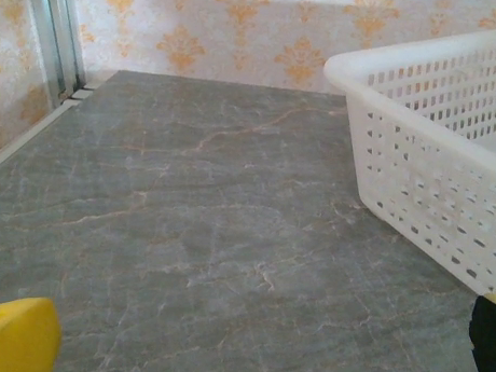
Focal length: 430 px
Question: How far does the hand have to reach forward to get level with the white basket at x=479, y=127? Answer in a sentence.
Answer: The gripper's remaining advance to be level with the white basket is 0.297m.

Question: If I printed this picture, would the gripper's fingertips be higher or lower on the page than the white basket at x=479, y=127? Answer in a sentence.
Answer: In the picture, the gripper's fingertips appear lower than the white basket at x=479, y=127.

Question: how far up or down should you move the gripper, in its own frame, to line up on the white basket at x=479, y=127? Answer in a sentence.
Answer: The up/down offset of the white basket at x=479, y=127 from the tool axis, in the gripper's own frame, is 0.069m down.

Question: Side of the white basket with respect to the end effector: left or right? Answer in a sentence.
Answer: To grasp the white basket, the jaws have to slide right.

